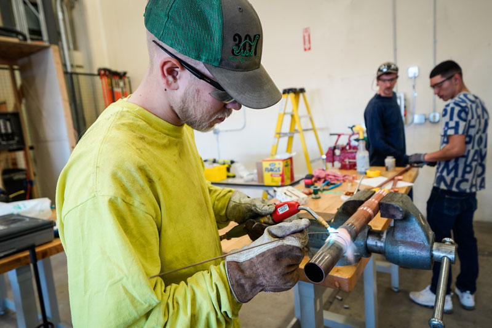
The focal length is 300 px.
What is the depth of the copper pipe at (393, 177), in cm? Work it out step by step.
Opposite edges: (378, 188), (412, 165)
Real span across the view ≈ 30.9 cm
Apparent span = sqrt((412 - 378)^2 + (188 - 165)^2) = 41 px
Depth = focal length * real span / apparent span = 300 * 30.9 / 41 = 226.1 cm
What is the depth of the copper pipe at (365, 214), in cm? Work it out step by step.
Opposite edges: (384, 189), (346, 234)
Real span across the view ≈ 15.1 cm
Apparent span = sqrt((384 - 346)^2 + (234 - 189)^2) = 59 px
Depth = focal length * real span / apparent span = 300 * 15.1 / 59 = 76.8 cm
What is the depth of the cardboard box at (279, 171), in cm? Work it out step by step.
Opposite edges: (262, 171), (293, 171)
Real span across the view ≈ 30.0 cm
Apparent span = 293 - 262 = 31 px
Depth = focal length * real span / apparent span = 300 * 30.0 / 31 = 290.3 cm
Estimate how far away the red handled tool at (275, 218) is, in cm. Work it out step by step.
Opposite edges: (220, 236), (329, 224)
Real span across the view ≈ 38.3 cm
Apparent span = sqrt((329 - 220)^2 + (236 - 224)^2) = 110 px
Depth = focal length * real span / apparent span = 300 * 38.3 / 110 = 104.5 cm
